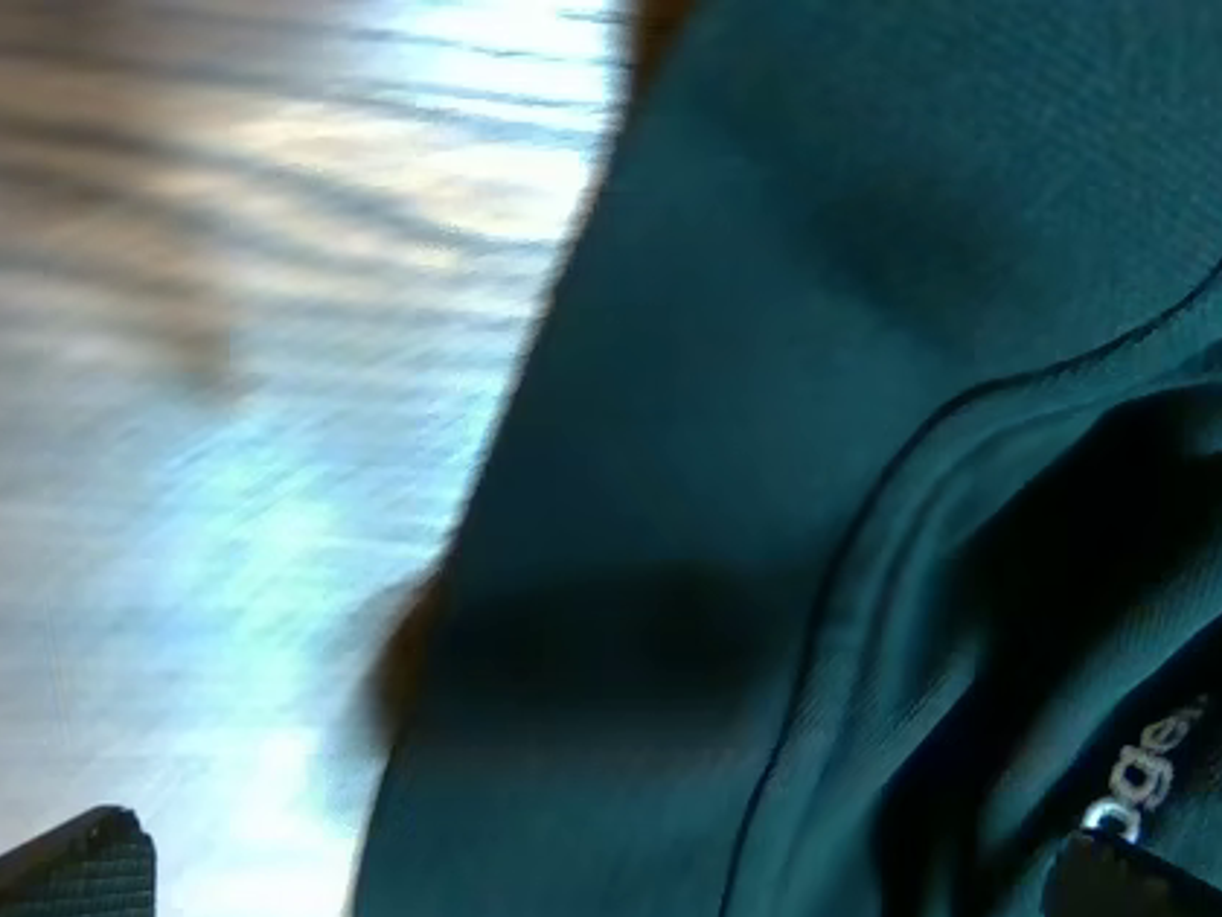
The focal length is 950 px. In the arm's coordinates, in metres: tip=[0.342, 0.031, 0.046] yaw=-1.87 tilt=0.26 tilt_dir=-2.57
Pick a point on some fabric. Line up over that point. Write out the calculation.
Fabric: at (993, 542)
Where the gripper would land: (529, 546)
Error right in the picture ≈ 0.065 m
Error up in the picture ≈ 0.003 m
Picture right, in the arm's axes = (cos(yaw), sin(yaw)) = (cos(-1.87), sin(-1.87)) = (-0.295, -0.956)
Picture up, in the arm's axes = (-sin(yaw), cos(yaw)) = (0.956, -0.295)
Move = error right × picture right + error up × picture up = 0.065 × (-0.295, -0.956) + 0.003 × (0.956, -0.295) = (-0.016, -0.063) m
Target = tip + move = (0.342, 0.031) + (-0.016, -0.063) = (0.326, -0.032) m
Length of the move = √((-0.016)² + (-0.063)²) = 0.065 m
Lined up to begin with (within 0.02 m)? 0.065 ≥ 0.02, so no
